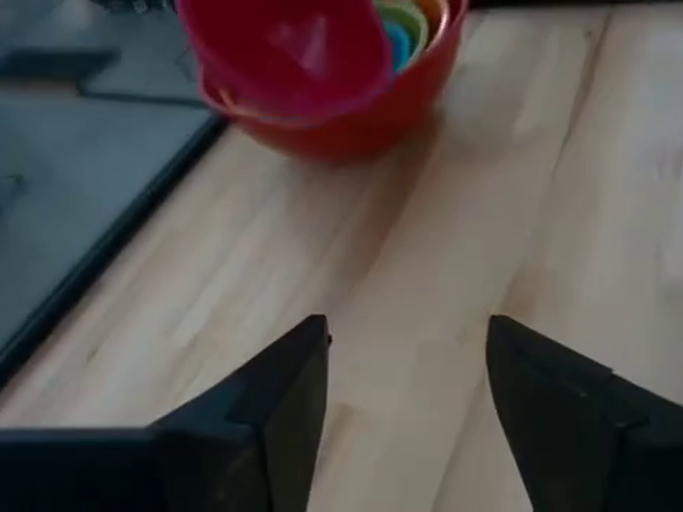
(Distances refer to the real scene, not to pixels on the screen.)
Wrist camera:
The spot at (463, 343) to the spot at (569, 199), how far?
Approximately 15.1 centimeters.

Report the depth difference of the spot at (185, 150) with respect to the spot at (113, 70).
Just about -261.5 centimeters.

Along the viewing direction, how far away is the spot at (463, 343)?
It's about 31.5 centimeters away.

